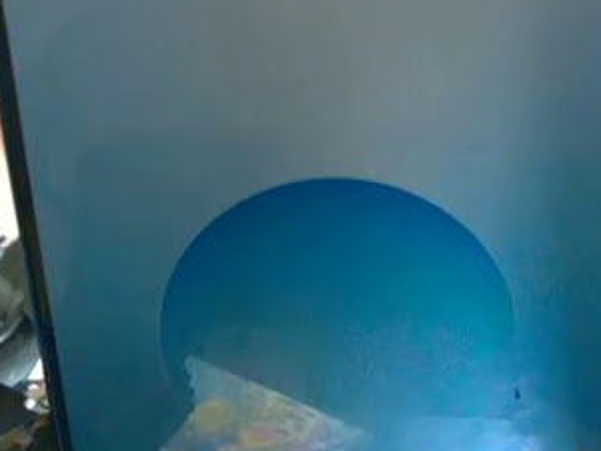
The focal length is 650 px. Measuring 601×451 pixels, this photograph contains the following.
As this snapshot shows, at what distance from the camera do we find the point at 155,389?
8.7cm

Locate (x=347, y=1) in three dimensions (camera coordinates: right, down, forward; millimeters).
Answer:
(5, -24, 68)

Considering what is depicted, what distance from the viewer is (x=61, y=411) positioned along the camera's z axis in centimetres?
8.9

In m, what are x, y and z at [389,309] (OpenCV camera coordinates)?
(0.011, 0.011, 0.081)

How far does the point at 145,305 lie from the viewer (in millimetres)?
83

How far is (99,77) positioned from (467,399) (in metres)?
0.06

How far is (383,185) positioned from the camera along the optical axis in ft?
0.25

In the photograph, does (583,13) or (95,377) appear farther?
(95,377)

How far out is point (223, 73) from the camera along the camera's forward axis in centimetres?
7.2

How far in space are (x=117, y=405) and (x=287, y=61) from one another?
50 millimetres

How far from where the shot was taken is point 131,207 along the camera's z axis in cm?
7.9

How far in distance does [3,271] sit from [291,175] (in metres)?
0.73

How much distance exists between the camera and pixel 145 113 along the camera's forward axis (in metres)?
0.07

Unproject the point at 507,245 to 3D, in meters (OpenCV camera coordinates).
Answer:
(0.025, 0.002, 0.077)

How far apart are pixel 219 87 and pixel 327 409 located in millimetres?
44

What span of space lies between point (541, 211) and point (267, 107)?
34mm

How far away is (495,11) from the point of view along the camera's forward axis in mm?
67

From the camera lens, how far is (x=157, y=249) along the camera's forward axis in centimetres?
8.0

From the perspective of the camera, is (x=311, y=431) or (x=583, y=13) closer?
(x=583, y=13)

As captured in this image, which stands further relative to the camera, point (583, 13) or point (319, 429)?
point (319, 429)

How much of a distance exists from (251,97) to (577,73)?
0.04m
